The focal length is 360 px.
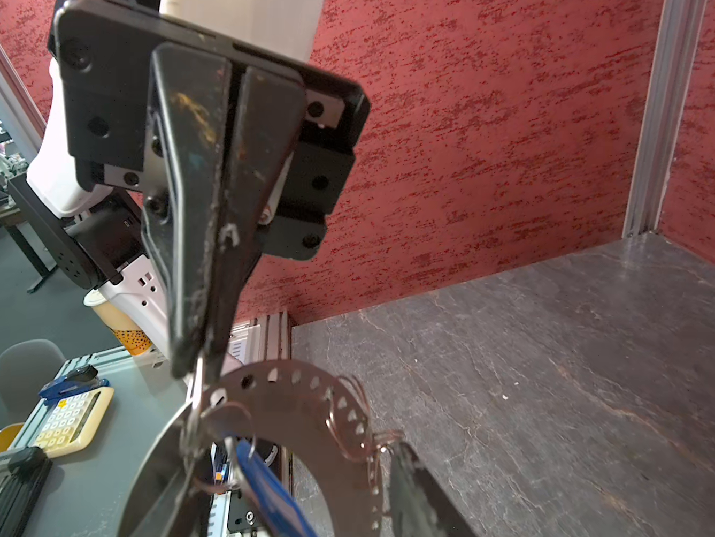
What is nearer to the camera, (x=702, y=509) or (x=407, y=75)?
(x=702, y=509)

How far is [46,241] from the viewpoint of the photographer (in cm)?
31.8

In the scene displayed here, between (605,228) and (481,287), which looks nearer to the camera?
(481,287)

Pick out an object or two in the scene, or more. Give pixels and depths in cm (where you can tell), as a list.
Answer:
- keyring (288, 388)
- blue-headed key (283, 510)
- calculator (71, 416): 62.2 cm

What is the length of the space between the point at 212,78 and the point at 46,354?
1154 millimetres

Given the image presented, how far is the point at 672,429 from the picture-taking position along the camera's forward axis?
495 mm

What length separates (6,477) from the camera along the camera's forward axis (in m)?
0.548

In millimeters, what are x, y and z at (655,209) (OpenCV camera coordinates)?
(547, -105, 787)

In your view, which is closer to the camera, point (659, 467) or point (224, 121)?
point (224, 121)

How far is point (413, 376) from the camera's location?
1.992 ft

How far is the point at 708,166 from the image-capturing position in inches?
26.73

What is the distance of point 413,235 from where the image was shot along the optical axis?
0.758 m

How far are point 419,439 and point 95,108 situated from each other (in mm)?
527

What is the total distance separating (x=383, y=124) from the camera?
0.636 meters

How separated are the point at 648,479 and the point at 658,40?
0.608 metres

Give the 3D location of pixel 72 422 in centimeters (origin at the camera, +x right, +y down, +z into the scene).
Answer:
(-54.3, 27.7, 60.8)

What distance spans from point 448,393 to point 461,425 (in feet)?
0.169

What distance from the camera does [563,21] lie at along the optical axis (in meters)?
0.614
